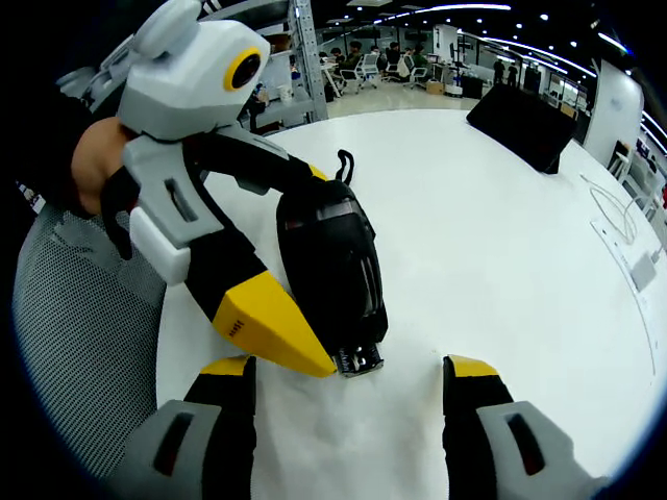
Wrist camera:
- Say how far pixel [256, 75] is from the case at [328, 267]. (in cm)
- About 12.4 centimeters.
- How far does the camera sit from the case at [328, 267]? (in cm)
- About 9.3 centimeters.
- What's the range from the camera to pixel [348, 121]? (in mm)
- About 400 millimeters.
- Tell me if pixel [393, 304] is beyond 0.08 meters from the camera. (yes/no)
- Yes.
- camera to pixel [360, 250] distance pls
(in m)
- About 0.093 meters.
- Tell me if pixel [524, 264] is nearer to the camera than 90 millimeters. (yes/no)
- No.
